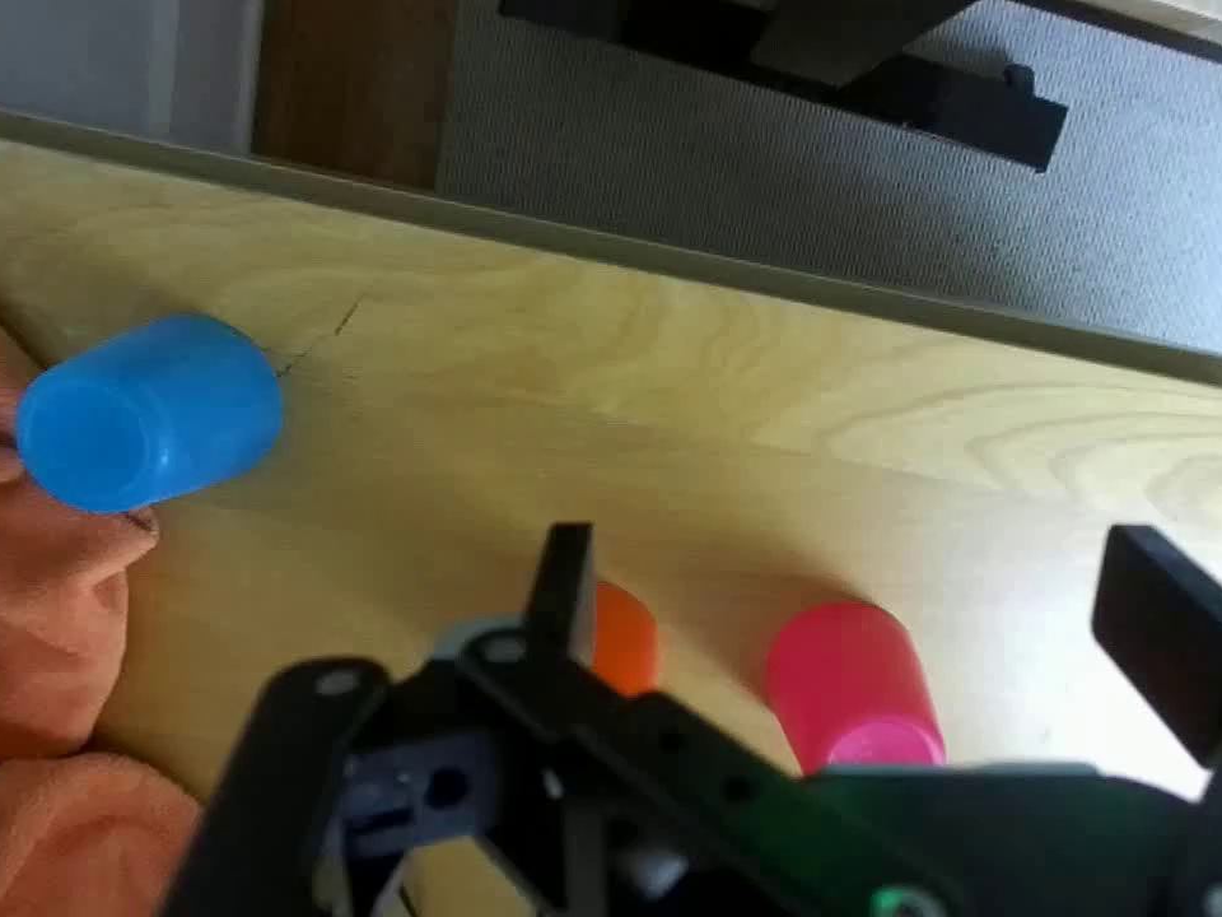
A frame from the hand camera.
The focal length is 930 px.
Estimate the blue cup at pixel (x=152, y=415)'s real width, not how big it looks in the image. Roughly is fine.
Answer: 64 mm
How long is the blue cup at pixel (x=152, y=415) physically? Roughly is fine.
Answer: 101 mm
From the camera, how far is the blue cup at pixel (x=152, y=415)? Roughly is fine.
Answer: 340 mm
